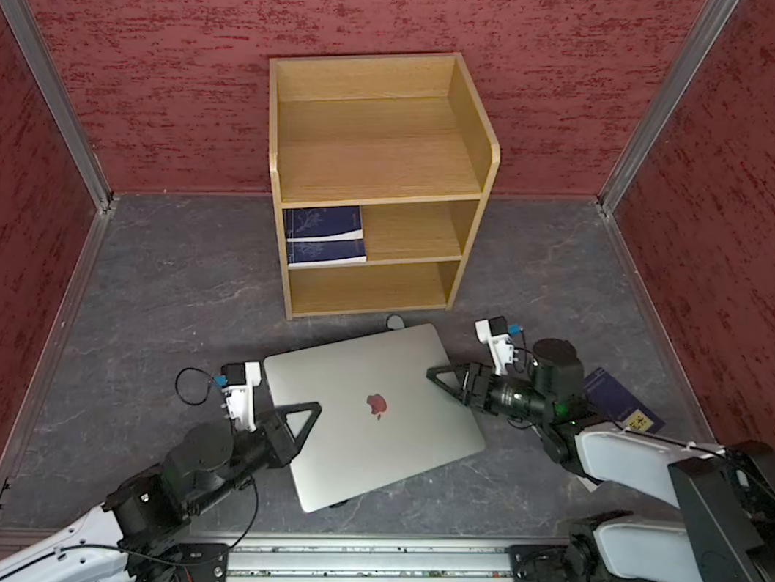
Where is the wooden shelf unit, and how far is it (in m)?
(382, 166), 0.828 m
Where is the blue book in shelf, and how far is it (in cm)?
(314, 236), 90.3 cm
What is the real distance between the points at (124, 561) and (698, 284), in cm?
102.0
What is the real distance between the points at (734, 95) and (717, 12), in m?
0.147
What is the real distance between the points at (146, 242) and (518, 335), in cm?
78.0
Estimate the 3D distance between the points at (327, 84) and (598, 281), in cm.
68.5
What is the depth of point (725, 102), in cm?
91.5
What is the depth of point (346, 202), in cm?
77.2
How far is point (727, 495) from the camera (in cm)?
45.2
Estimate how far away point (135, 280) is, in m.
1.082
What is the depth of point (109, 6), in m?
0.926
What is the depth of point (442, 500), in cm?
82.0
